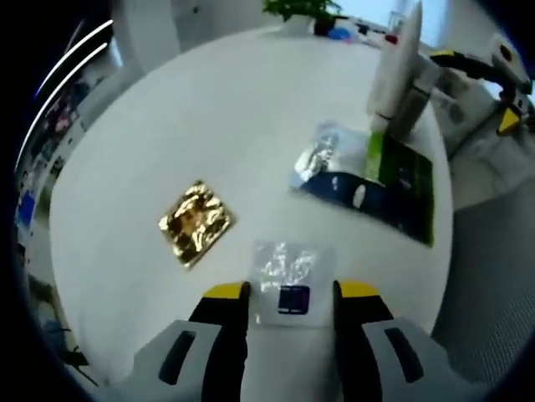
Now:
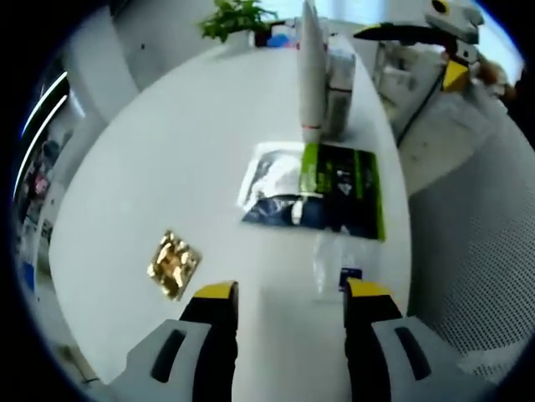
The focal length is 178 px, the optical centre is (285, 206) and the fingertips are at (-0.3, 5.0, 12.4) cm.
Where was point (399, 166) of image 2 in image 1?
[449, 181]
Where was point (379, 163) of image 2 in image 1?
[434, 173]
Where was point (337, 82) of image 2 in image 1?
[420, 83]
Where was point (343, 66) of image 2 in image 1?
[431, 71]
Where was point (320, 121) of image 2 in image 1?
[394, 114]
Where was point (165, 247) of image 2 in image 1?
[191, 199]
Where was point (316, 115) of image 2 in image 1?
[393, 107]
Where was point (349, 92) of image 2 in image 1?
[427, 96]
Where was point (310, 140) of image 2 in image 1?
[378, 129]
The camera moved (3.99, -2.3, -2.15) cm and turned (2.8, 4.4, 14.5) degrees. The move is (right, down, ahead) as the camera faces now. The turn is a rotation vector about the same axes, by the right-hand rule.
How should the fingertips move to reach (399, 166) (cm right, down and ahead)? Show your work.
Match in image 1: (449, 181)
Lens distortion: too large to triangulate
Depth ≈ 20.2 cm
Right of the camera ≈ 15.4 cm
Down from the camera ≈ -5.4 cm
From the fingertips = (right, down, depth) − fingertips = (15.4, -5.4, 20.2) − (-0.3, 5.0, 12.4) = (15.7, -10.4, 7.8) cm
Would the fingertips close on that exact spot? no
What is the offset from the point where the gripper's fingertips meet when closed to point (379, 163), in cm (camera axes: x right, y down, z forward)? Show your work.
Match in image 1: (434, 173)
Lens distortion: too large to triangulate
Depth ≈ 20.5 cm
Right of the camera ≈ 12.2 cm
Down from the camera ≈ -5.6 cm
From the fingertips = (right, down, depth) − fingertips = (12.2, -5.6, 20.5) − (-0.3, 5.0, 12.4) = (12.5, -10.6, 8.1) cm
Would the fingertips close on that exact spot? no
